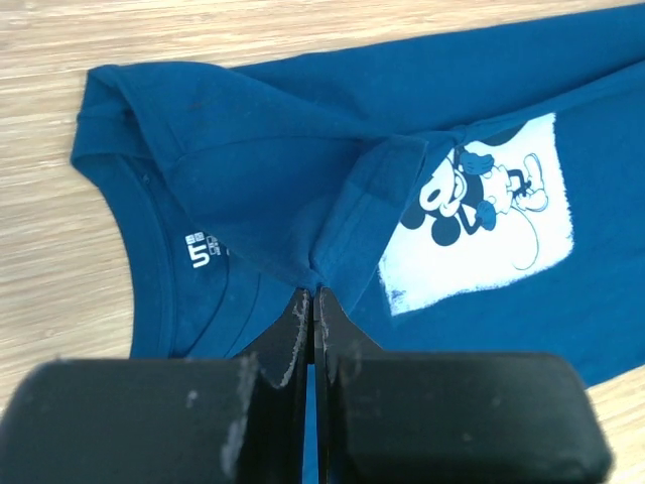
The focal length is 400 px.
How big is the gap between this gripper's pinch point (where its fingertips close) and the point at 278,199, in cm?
13.2

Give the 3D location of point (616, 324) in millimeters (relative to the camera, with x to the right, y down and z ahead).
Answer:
(267, 73, 357)

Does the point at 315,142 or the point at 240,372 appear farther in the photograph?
the point at 315,142

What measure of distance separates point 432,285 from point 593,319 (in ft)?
0.539

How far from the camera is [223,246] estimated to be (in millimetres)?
269

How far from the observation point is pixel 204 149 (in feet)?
0.840

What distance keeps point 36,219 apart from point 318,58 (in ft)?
0.703

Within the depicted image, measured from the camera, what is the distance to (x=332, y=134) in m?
0.277

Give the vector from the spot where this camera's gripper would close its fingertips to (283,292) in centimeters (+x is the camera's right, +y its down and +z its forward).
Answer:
(-2.5, 1.6, 13.0)

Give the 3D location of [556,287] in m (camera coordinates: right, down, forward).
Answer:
(0.202, 0.038, 0.340)

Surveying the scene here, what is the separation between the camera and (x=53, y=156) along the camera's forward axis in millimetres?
243

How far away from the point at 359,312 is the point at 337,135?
129 millimetres

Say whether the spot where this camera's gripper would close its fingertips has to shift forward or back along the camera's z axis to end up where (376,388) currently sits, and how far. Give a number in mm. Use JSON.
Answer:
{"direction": "back", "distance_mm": 117}

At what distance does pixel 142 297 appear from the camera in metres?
0.256

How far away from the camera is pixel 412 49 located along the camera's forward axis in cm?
30.2

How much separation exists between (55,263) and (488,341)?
0.319m

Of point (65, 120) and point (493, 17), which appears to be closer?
point (65, 120)

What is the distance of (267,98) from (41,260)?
0.175 m

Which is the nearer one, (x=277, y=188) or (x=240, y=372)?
(x=240, y=372)

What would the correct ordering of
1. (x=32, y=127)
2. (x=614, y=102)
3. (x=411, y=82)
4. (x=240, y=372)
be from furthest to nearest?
(x=614, y=102) → (x=411, y=82) → (x=32, y=127) → (x=240, y=372)

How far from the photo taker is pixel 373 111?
292 mm

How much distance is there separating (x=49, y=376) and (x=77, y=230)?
25.2 cm

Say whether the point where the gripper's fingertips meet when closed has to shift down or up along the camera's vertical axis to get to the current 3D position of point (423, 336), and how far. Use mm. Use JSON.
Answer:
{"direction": "down", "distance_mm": 54}

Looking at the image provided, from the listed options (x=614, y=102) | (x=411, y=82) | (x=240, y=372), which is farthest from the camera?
(x=614, y=102)

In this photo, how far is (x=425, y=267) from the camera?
12.17 inches

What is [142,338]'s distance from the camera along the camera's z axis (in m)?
0.257

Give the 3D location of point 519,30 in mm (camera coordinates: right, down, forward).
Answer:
(163, -178, 326)
